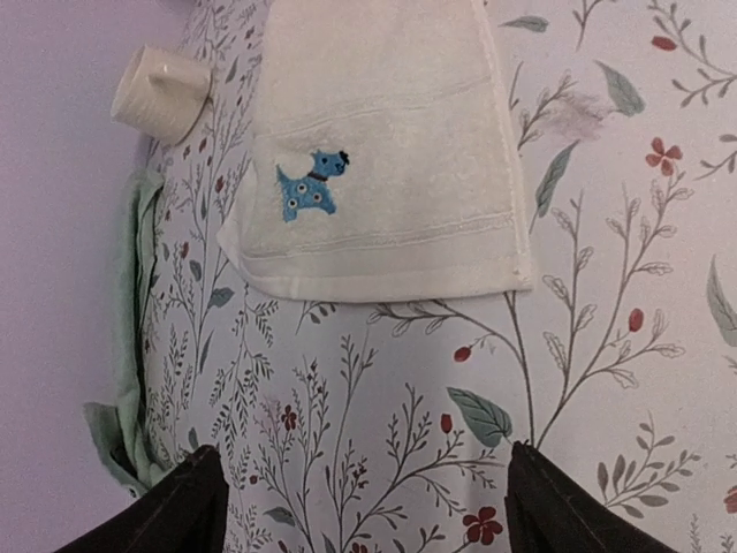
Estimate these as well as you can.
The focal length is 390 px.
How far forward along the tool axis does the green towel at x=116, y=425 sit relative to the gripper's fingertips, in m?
roughly 0.156 meters

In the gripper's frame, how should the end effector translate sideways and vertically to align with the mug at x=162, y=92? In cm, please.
20.4 centimeters left, then 10.6 centimeters up

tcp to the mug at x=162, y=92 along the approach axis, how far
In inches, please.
roughly 12.3 inches

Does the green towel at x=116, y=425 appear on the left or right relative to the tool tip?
left

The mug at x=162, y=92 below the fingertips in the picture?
no

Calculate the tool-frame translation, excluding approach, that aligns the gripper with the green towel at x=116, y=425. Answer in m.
0.247 meters left, then 0.187 meters down

